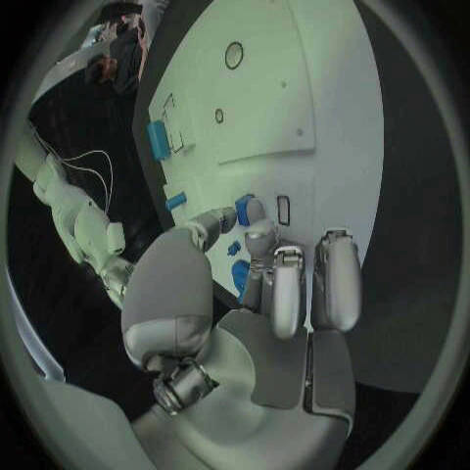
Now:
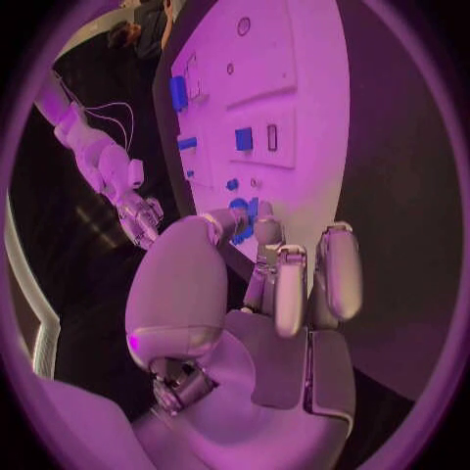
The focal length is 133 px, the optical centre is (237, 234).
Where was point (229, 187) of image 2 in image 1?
[231, 253]
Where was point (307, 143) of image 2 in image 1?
[328, 217]
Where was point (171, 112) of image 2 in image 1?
[154, 161]
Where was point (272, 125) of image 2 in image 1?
[283, 196]
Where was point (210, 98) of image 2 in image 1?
[196, 149]
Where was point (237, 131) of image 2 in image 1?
[237, 201]
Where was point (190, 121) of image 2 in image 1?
[175, 174]
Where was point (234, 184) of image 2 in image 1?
[236, 248]
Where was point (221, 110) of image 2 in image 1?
[212, 165]
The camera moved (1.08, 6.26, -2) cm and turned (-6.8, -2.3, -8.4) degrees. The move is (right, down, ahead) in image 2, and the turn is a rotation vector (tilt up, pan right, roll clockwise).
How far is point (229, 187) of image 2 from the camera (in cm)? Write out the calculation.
In image 1: (231, 253)
Lens distortion: too large to triangulate
Depth ≈ 21.4 cm
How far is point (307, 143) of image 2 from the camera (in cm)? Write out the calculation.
In image 1: (328, 217)
Lens distortion: too large to triangulate
Depth ≈ 11.1 cm
